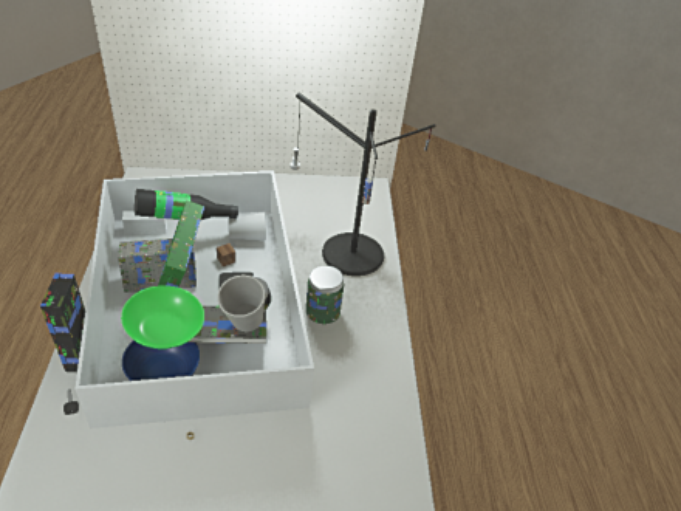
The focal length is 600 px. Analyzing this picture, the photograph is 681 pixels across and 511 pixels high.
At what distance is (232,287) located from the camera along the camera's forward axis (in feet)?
3.670

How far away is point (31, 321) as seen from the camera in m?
2.214

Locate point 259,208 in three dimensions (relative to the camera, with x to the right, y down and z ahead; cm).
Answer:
(-20.6, -11.9, 151.7)

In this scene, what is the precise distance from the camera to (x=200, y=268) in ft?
4.433

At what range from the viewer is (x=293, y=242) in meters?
1.453

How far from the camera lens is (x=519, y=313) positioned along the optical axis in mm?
2490

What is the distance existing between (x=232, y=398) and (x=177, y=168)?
818mm

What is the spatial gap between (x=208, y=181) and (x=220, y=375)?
59.3 centimetres

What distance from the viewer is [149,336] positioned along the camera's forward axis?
1.079m

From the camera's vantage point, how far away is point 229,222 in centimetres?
139.5

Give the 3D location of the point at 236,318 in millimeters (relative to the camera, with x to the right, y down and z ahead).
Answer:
(-188, 112, 1068)

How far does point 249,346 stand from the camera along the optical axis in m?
1.196

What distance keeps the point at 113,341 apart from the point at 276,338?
32.9 centimetres

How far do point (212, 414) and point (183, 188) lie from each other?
0.601 meters

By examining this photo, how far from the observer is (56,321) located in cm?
101.0

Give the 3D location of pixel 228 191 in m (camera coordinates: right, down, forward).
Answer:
(-0.275, -0.157, 1.464)

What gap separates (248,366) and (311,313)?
178 millimetres
